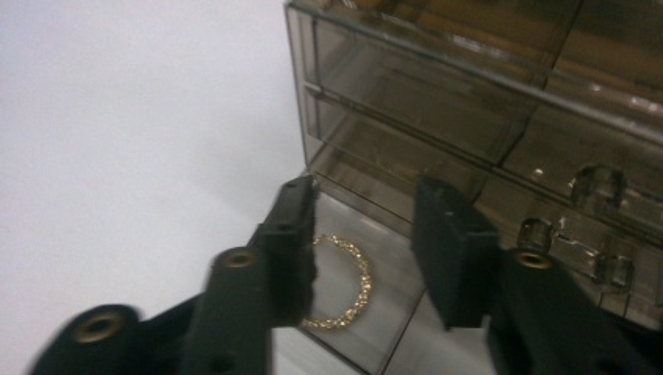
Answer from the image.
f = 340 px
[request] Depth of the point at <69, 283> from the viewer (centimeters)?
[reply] 17
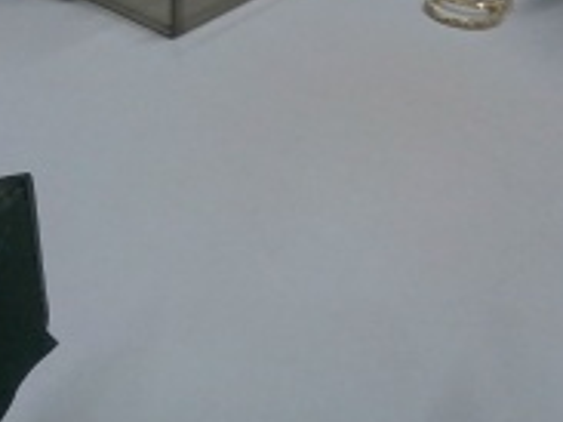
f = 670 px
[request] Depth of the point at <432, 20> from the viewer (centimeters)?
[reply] 36
